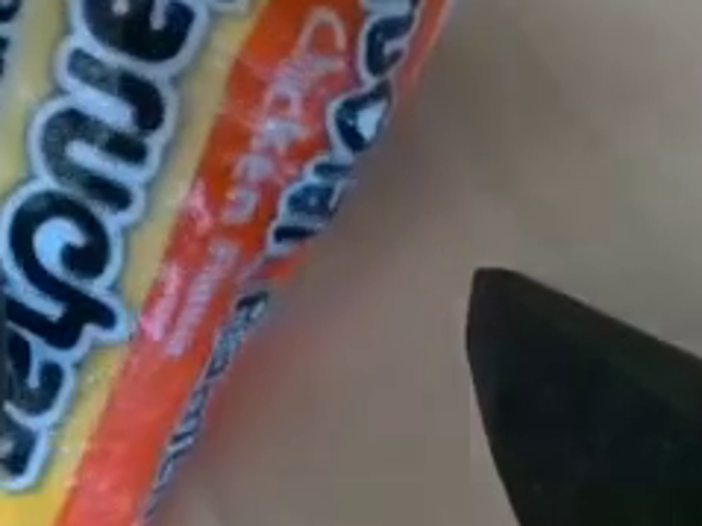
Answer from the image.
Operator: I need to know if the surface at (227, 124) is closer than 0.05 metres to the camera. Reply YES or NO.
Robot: NO
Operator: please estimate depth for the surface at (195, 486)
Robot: approximately 0.130 metres
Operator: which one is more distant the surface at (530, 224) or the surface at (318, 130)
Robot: the surface at (530, 224)
